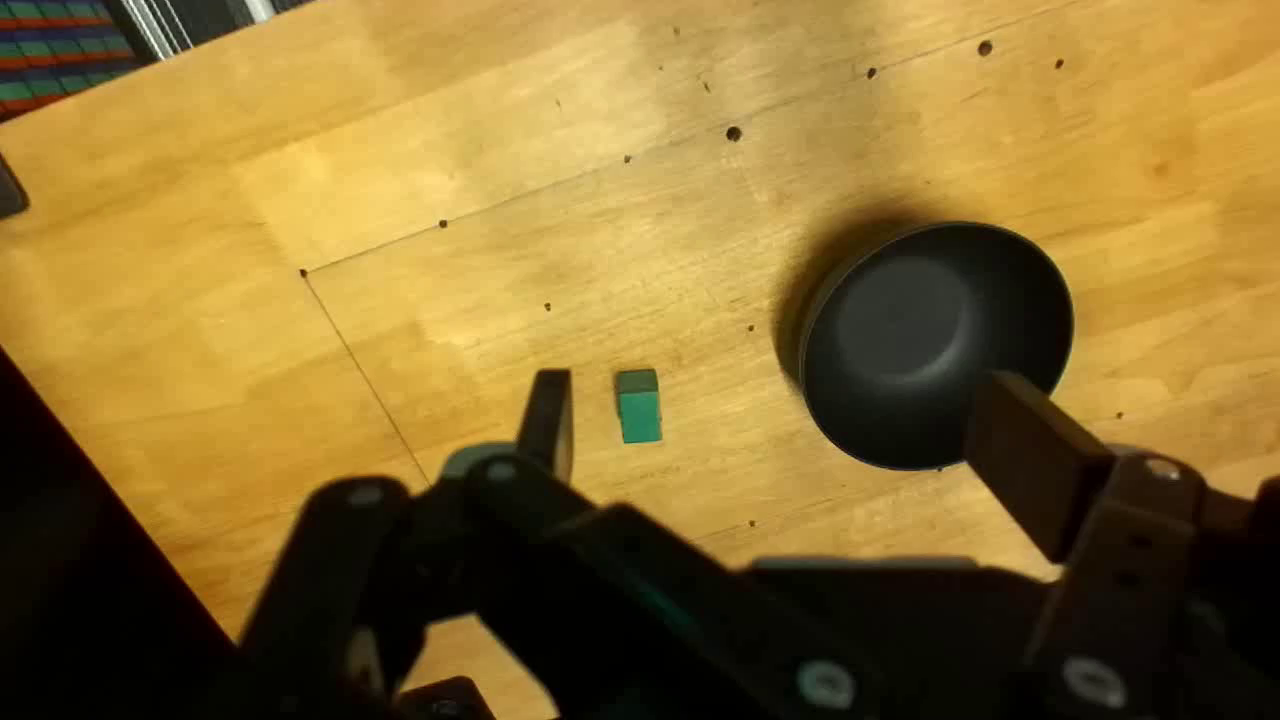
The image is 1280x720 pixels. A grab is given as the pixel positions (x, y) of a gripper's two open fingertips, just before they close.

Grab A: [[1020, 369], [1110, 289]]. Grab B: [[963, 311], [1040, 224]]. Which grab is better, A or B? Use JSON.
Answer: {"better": "B", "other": "slips"}

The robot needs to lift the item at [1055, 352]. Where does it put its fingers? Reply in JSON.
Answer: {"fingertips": [[957, 302], [1037, 231]]}

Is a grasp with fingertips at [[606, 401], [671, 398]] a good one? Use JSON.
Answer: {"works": true}

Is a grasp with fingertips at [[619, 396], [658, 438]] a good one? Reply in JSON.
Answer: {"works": false, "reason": "finger_hits_object"}

